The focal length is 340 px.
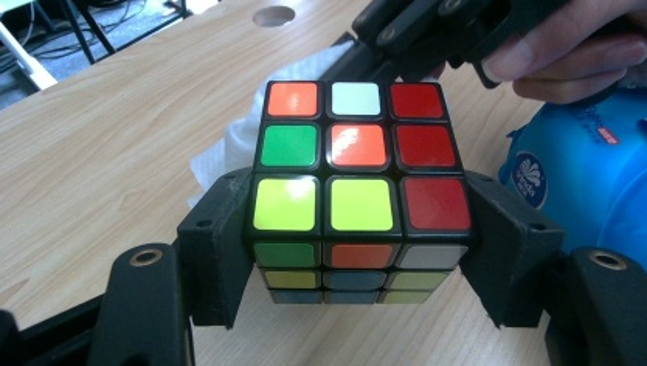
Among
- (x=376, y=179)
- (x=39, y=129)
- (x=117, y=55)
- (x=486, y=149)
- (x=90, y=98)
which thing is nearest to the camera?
(x=376, y=179)

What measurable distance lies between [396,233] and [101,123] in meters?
0.307

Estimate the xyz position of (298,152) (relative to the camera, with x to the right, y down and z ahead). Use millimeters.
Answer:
(-6, -7, 83)

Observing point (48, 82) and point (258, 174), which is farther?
point (48, 82)

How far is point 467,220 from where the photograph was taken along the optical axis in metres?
0.074

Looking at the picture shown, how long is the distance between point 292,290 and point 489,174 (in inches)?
7.23

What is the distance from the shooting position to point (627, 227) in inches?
5.36

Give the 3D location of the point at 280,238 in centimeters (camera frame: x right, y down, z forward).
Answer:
(-0.9, 1.2, 7.2)

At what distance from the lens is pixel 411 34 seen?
10.7cm

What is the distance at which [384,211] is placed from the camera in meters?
0.074

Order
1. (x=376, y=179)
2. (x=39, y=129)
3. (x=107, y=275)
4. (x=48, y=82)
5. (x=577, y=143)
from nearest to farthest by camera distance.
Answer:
(x=376, y=179)
(x=577, y=143)
(x=107, y=275)
(x=39, y=129)
(x=48, y=82)

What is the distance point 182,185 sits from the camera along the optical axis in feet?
0.795

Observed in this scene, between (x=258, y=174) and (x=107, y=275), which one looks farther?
(x=107, y=275)

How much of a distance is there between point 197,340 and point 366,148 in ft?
0.497

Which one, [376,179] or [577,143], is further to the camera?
[577,143]

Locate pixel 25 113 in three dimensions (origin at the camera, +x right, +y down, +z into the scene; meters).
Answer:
(-0.271, -0.063, 0.303)

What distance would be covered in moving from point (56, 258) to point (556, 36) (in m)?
0.283

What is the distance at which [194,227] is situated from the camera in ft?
0.208

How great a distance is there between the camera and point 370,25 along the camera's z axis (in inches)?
5.10

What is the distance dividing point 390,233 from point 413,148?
0.082 feet

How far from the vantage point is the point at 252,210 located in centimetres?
7.5

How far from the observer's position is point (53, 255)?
0.213m

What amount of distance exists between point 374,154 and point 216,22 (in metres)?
0.374
